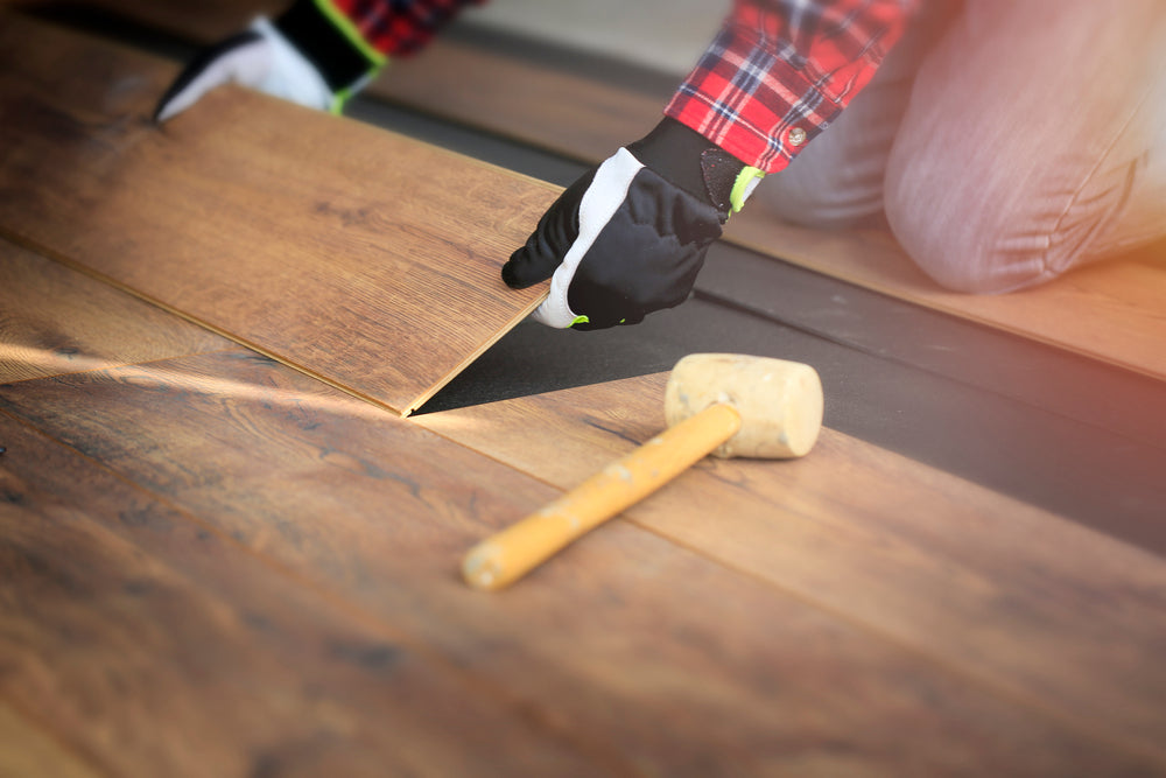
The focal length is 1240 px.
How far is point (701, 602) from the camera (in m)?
0.71
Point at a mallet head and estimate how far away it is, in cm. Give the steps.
Pixel: (753, 398)
Endpoints: (668, 378), (821, 421)
Apparent span = √((821 − 668)² + (421 − 378)²) = 159 px
Physical span ≈ 10.5 cm
Distance from the camera = focal length × physical span / apparent span = 1240 × 10.5 / 159 = 81.9 cm
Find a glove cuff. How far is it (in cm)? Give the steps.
Pixel: (697, 166)
Endpoints: (644, 137), (749, 195)
Apparent span = √((749 − 644)² + (195 − 137)²) = 120 px
Physical span ≈ 9.0 cm
Distance from the camera = focal length × physical span / apparent span = 1240 × 9.0 / 120 = 93.0 cm
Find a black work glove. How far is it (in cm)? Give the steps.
Pixel: (631, 231)
Endpoints: (533, 315), (729, 154)
Apparent span = √((729 − 533)² + (315 − 154)²) = 254 px
Physical span ≈ 19.1 cm
Distance from the camera = focal length × physical span / apparent span = 1240 × 19.1 / 254 = 93.2 cm
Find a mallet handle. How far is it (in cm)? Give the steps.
Pixel: (597, 498)
Endpoints: (466, 582), (739, 414)
Apparent span = √((739 − 466)² + (582 − 414)²) = 321 px
Physical span ≈ 19.3 cm
Distance from the camera = focal length × physical span / apparent span = 1240 × 19.3 / 321 = 74.6 cm
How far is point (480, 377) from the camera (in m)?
1.00
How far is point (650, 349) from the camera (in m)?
1.06
